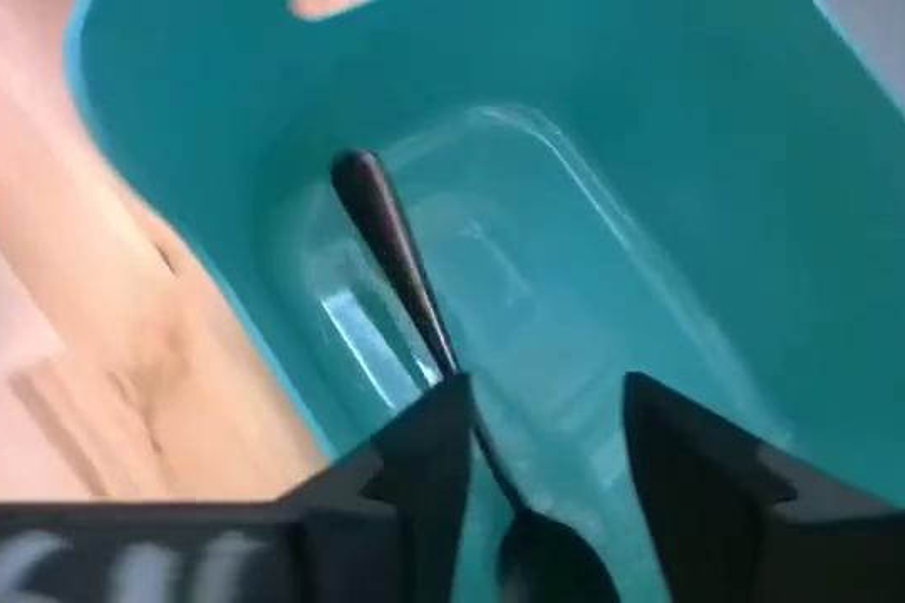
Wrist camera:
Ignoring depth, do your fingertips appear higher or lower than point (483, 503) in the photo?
Higher.

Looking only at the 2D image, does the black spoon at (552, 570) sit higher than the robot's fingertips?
No.

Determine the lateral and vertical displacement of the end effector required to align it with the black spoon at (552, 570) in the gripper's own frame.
Right 0.01 meters and down 0.10 meters.

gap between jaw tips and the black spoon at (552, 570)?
Approximately 0.11 meters.

